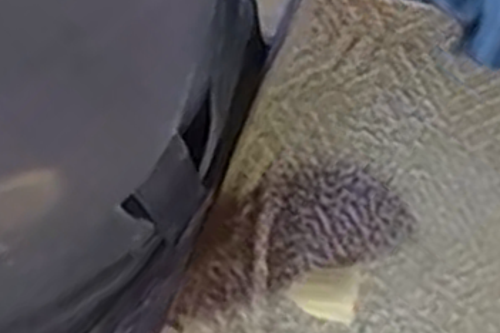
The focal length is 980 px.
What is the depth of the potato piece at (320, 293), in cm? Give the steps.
Edges: (287, 296), (359, 296)
Actual span ~ 3.9 cm
Apparent span = 359 - 287 = 72 px
Distance = focal length * actual span / apparent span = 980 * 3.9 / 72 = 53.1 cm
